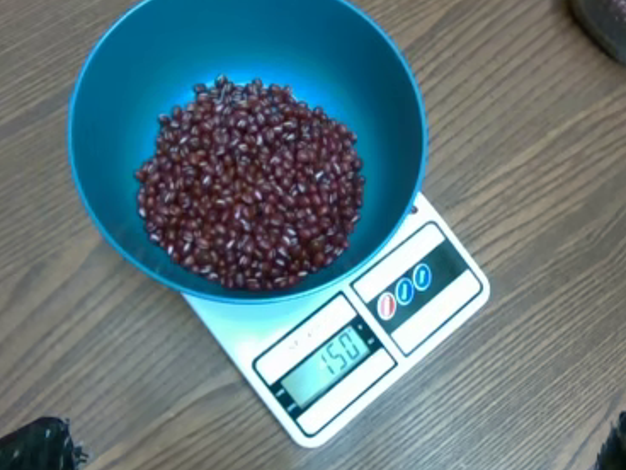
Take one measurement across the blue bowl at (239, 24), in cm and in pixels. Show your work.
Physical size ≈ 16.6 cm
Opposite edges: (68, 137), (426, 137)
Apparent size = 426 - 68 = 358 px
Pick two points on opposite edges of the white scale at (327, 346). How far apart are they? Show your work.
Physical size ≈ 15.1 cm
Opposite edges: (245, 377), (445, 225)
Apparent size = sqrt((445 - 245)^2 + (377 - 225)^2) = 251 px
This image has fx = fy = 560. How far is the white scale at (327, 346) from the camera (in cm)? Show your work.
Distance from the camera = focal length * physical size / apparent size = 560 * 15.1 / 251 = 33.7 cm
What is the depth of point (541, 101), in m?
0.40
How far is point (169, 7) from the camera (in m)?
0.28
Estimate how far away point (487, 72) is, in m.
0.40
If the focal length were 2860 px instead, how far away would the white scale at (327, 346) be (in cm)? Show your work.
Distance from the camera = focal length * physical size / apparent size = 2860 * 15.1 / 251 = 172.1 cm
